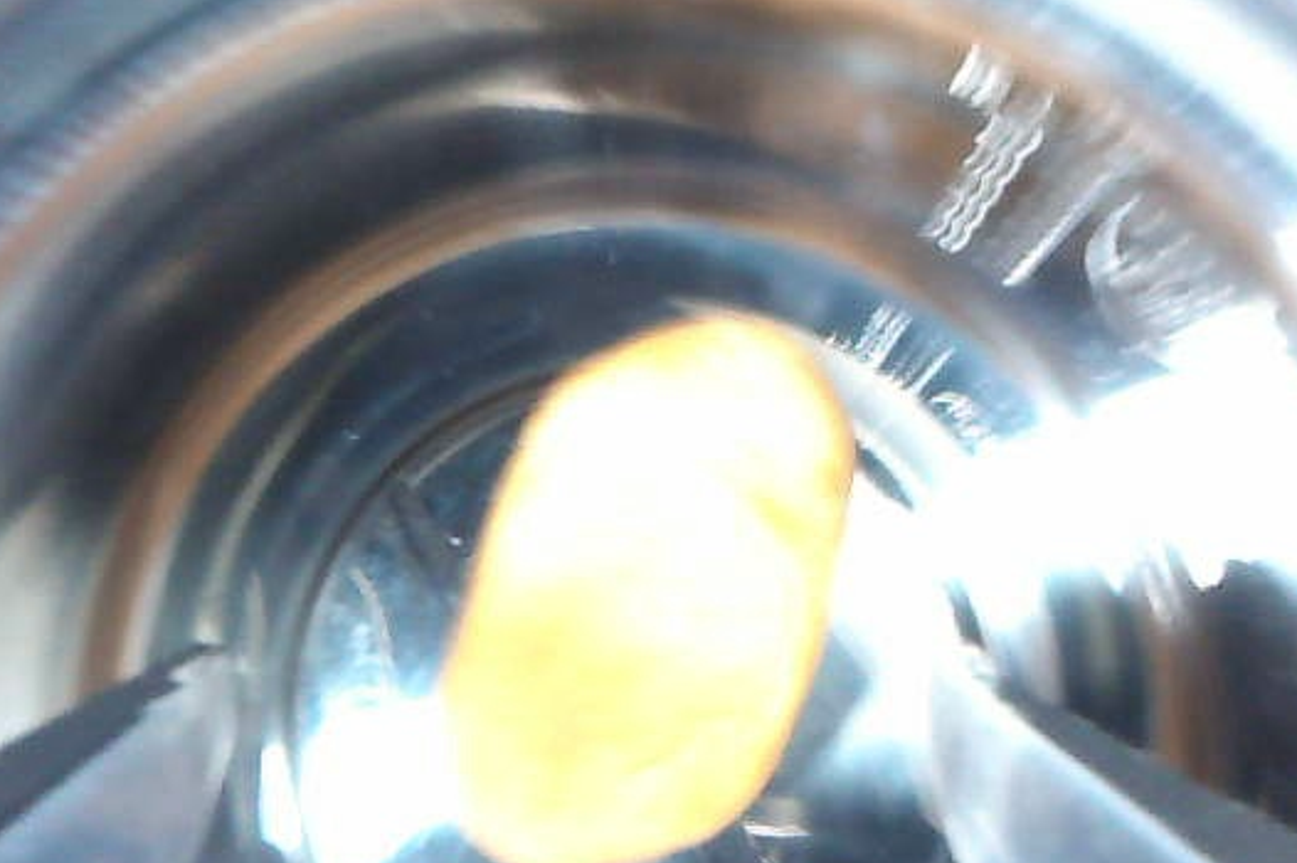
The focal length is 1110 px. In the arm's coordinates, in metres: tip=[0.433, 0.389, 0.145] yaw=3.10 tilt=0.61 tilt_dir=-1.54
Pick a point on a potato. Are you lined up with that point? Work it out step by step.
Potato: pixel (644, 600)
Where the gripper would land if lowered vertically: (600, 675)
Offset right in the picture ~ 0.007 m
Offset up in the picture ~ 0.010 m
Picture right, in the arm's axes = (cos(yaw), sin(yaw)) = (cos(3.10), sin(3.10)) = (-0.999, 0.042)
Picture up, in the arm's axes = (-sin(yaw), cos(yaw)) = (-0.042, -0.999)
Move = offset right * picture right + offset up * picture up = 0.007 * (-0.999, 0.042) + 0.010 * (-0.042, -0.999) = (-0.007, -0.010) m
Goal = tip + move = (0.433, 0.389) + (-0.007, -0.010) = (0.426, 0.379) m
Distance to move = sqrt((-0.007)**2 + (-0.010)**2) = 0.012 m
Lined up (within 0.02 m)? 0.012 < 0.02, so yes
